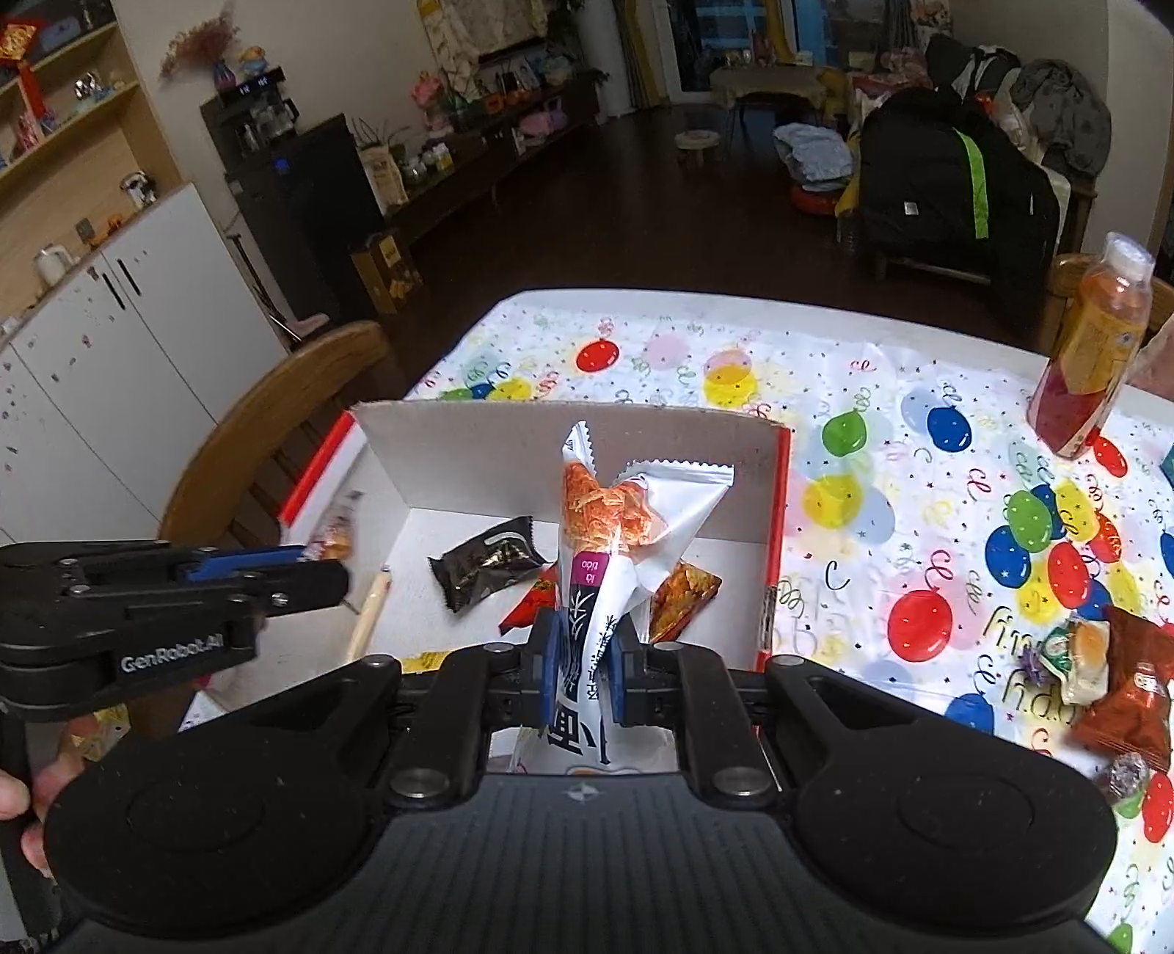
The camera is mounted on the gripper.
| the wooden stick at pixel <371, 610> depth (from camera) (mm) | 356 |
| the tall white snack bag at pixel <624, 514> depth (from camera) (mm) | 135 |
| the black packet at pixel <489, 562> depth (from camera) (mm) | 335 |
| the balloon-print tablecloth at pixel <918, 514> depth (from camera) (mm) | 322 |
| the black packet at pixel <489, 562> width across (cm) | 4 |
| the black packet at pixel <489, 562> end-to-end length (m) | 0.07 |
